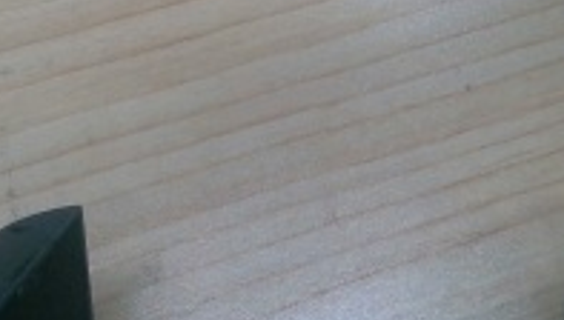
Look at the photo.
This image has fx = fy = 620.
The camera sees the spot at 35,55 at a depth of 13.5 centimeters.
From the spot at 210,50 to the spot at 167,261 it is 5.0 centimeters.
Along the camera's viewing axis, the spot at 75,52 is 13.6 centimeters out.
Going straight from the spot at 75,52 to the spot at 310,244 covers 6.7 centimeters.
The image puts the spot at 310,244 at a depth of 11.6 centimeters.
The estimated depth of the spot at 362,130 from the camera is 12.9 centimeters.
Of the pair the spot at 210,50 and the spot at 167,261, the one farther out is the spot at 210,50.
